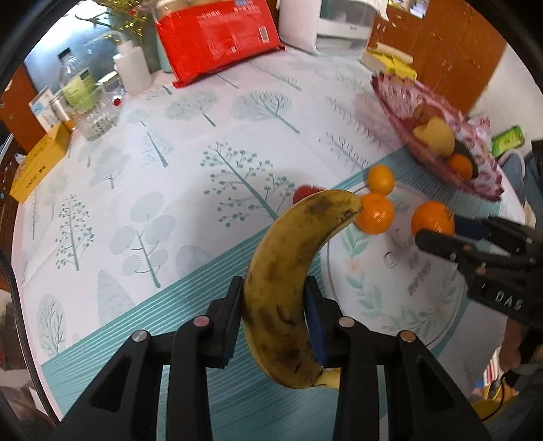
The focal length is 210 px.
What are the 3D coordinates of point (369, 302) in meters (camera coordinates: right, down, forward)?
(0.090, 0.066, 0.167)

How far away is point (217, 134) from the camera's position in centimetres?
24.1

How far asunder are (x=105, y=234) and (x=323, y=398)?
0.902 feet

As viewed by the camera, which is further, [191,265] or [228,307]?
[191,265]

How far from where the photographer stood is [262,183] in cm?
21.2

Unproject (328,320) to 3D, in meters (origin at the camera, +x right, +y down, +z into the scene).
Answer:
(0.024, 0.037, 0.078)

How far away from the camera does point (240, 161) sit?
0.731ft

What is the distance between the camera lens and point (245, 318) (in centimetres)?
9.8

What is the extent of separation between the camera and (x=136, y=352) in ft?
0.175

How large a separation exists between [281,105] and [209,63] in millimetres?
175

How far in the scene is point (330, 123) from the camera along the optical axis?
0.260 metres

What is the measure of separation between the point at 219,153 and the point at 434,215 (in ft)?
0.749

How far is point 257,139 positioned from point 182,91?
8.22 inches

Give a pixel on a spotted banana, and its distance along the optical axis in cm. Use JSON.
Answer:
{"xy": [292, 271], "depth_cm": 10.3}

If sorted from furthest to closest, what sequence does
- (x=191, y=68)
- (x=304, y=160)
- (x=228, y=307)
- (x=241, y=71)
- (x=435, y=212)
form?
1. (x=241, y=71)
2. (x=191, y=68)
3. (x=304, y=160)
4. (x=435, y=212)
5. (x=228, y=307)

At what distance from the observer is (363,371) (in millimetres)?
49

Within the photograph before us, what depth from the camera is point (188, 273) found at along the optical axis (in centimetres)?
17.2

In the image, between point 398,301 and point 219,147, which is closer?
point 398,301
